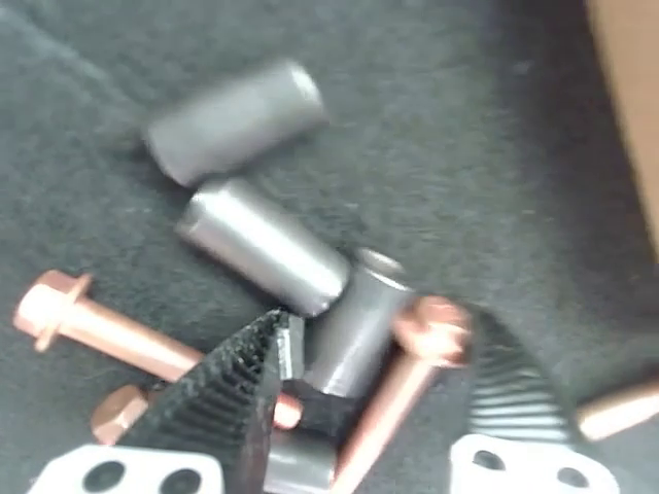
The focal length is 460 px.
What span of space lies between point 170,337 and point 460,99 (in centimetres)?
10.0

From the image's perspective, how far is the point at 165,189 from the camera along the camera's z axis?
0.115 m

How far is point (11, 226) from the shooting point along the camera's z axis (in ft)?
0.390

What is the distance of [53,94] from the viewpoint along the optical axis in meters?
0.106

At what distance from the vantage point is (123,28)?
10.1 cm

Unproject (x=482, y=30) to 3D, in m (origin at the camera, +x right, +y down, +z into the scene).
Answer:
(0.031, -0.048, 0.102)

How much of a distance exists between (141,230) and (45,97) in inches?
1.43

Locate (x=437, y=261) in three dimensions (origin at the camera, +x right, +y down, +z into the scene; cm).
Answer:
(2.5, 0.4, 12.4)

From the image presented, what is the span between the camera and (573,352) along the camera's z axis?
137 millimetres

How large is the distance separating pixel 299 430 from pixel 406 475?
0.147ft

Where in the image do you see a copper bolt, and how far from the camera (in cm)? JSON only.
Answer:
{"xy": [412, 355], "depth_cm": 11.9}

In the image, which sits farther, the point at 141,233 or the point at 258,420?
the point at 141,233

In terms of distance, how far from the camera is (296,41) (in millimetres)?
102

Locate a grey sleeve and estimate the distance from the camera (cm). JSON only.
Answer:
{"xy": [355, 324], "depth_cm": 11.7}

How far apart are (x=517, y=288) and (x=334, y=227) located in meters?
0.053

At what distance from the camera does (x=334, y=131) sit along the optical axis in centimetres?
11.0

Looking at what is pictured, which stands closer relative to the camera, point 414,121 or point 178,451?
point 178,451

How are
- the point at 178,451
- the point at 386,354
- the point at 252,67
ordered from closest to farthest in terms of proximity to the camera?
the point at 178,451, the point at 252,67, the point at 386,354

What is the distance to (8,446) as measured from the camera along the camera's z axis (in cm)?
14.9
